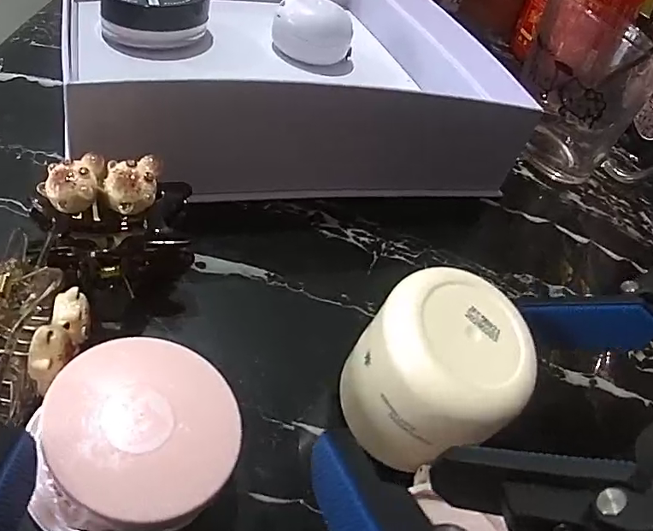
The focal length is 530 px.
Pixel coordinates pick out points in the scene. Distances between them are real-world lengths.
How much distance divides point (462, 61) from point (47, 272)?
10.27 inches

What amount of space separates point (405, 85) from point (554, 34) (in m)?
0.11

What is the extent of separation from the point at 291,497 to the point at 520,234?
0.19m

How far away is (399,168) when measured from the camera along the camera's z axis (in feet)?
0.80

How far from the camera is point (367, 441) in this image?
0.16 m

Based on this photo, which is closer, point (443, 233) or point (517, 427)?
point (517, 427)

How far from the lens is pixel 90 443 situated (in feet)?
0.36

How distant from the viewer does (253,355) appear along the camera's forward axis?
17.8cm

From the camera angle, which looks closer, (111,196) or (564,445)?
(111,196)

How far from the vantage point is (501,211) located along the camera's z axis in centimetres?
28.1

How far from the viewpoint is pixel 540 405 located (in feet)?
0.67

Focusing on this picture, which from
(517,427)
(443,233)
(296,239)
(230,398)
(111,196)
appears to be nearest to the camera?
(230,398)

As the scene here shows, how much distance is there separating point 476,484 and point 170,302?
12.0 cm

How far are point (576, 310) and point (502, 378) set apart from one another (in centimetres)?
4.8

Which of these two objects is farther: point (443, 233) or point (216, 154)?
point (443, 233)

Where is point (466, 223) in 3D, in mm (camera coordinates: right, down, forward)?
(73, -21, 263)

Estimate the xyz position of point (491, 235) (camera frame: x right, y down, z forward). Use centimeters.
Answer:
(8.6, -1.6, 26.3)

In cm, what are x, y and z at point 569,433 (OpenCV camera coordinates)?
(10.8, 6.7, 20.0)

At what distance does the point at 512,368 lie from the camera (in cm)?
14.5

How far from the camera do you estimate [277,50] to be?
0.32 metres

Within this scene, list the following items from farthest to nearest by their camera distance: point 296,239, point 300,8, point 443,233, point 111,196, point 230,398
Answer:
point 300,8 > point 443,233 > point 296,239 > point 111,196 > point 230,398

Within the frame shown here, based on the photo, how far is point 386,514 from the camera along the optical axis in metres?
0.09

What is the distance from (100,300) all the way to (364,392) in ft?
0.30
